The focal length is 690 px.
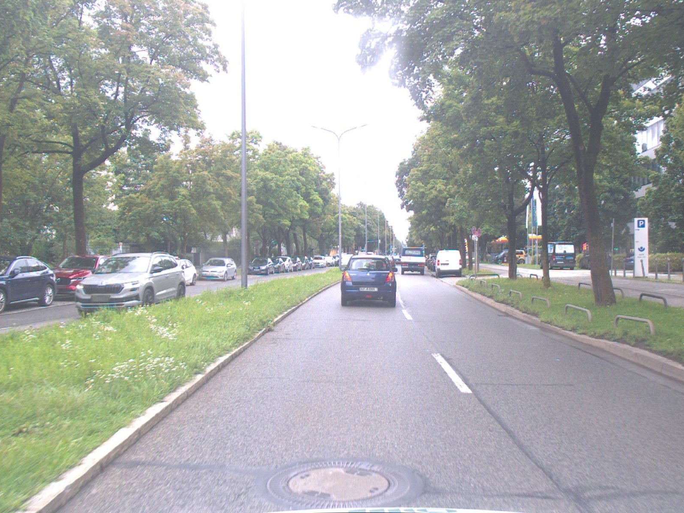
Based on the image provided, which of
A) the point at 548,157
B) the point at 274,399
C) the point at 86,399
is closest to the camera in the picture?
the point at 86,399

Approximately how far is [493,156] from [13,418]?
2515 cm

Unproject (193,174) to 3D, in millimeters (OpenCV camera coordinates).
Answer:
(-9708, -5153, 45648)

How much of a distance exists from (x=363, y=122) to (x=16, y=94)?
1012 inches

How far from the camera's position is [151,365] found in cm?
725

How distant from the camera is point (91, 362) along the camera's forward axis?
7216 millimetres

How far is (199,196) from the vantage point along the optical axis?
49653mm

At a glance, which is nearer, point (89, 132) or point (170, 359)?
point (170, 359)

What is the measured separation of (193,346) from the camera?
8.78 metres

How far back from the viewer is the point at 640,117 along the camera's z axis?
2336 centimetres

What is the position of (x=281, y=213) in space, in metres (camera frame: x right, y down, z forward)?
(-6.49, -4.42, 74.48)

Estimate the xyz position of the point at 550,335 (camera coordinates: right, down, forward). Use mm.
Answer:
(4080, 1473, 13369)

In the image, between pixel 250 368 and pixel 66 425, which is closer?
pixel 66 425

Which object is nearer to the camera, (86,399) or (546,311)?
(86,399)

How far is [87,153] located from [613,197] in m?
44.5

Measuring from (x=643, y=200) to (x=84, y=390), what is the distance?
4875cm

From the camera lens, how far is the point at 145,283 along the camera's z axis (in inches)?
723

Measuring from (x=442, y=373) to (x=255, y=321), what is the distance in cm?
509

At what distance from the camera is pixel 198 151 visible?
4710 centimetres

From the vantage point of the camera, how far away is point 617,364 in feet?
31.7

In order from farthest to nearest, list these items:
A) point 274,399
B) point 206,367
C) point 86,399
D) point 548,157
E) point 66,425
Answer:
point 548,157, point 206,367, point 274,399, point 86,399, point 66,425

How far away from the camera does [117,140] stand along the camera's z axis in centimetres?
3434

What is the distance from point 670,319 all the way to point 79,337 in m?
11.1
